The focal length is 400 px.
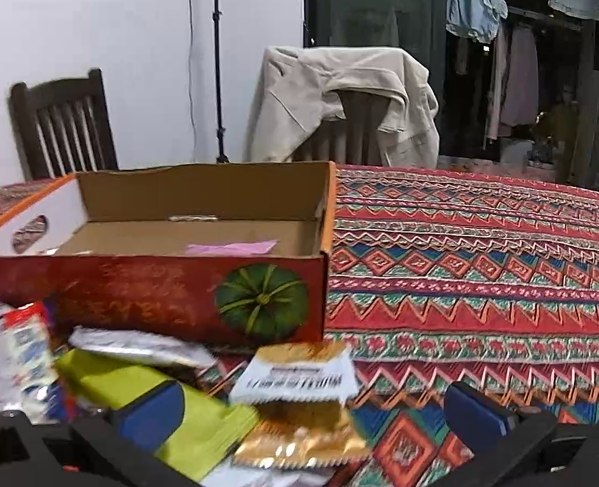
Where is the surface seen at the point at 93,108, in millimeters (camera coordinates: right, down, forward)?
(-641, -437, 1095)

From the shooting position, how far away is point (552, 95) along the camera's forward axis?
9.843 ft

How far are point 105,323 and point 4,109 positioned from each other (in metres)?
0.843

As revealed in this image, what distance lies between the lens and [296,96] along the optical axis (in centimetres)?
113.8

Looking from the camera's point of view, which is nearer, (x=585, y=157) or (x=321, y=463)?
(x=321, y=463)

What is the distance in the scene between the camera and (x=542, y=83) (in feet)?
9.589

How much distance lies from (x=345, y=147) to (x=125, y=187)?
86.3 cm

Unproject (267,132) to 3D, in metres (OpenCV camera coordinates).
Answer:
(-0.097, -0.329, 1.165)

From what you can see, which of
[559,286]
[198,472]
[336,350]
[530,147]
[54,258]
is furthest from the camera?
[530,147]

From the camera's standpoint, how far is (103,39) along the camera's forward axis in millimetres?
1106

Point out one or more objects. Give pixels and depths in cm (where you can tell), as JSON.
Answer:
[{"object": "pink packet", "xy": [232, 248]}, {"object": "gold-and-white packet", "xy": [300, 409], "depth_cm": 19.2}, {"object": "green packet", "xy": [202, 433], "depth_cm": 16.8}, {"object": "beige jacket", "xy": [290, 97], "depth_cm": 113.7}]

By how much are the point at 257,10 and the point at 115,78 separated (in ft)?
2.620

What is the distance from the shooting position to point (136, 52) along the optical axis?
1.311 meters

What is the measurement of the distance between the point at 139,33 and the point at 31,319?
145.1 cm

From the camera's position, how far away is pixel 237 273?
0.237 metres

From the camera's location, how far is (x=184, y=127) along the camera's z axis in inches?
68.59

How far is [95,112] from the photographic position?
1103mm

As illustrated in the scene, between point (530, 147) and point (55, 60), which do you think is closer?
point (55, 60)
